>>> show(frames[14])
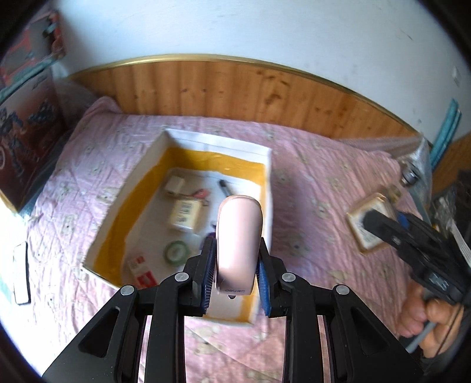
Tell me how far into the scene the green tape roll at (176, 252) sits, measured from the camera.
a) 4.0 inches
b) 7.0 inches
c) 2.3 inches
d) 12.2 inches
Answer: d
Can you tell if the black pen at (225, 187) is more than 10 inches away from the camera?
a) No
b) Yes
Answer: b
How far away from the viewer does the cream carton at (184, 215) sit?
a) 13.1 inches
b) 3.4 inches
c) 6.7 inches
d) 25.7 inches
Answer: a
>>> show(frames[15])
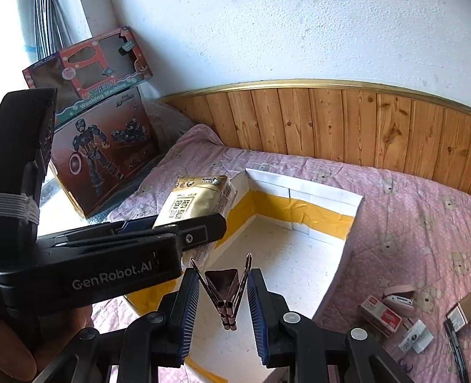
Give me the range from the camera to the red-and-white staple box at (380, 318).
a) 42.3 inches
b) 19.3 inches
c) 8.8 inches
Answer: c
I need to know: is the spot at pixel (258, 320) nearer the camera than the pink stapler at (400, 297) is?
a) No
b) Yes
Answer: b
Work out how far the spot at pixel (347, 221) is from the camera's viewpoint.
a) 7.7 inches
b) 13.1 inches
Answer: b
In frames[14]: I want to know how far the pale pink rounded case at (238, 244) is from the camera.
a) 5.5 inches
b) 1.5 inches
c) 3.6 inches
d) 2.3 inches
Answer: c
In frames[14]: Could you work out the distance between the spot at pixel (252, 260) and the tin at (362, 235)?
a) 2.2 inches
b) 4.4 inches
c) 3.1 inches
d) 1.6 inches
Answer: b
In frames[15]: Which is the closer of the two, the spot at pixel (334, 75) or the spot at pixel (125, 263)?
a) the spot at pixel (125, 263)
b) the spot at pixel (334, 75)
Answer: a
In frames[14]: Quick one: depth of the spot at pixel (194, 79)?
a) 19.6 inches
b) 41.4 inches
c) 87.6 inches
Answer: a
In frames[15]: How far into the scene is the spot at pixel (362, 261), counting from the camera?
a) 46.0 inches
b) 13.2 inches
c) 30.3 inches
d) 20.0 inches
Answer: b
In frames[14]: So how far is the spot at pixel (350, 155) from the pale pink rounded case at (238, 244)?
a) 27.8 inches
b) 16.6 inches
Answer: a
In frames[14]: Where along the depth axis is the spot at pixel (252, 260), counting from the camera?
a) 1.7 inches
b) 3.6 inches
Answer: b
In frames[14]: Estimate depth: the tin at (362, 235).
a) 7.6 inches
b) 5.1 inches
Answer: b
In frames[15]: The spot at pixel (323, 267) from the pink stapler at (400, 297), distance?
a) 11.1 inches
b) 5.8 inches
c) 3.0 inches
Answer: b
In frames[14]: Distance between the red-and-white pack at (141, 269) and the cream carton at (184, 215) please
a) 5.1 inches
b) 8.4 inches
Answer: a
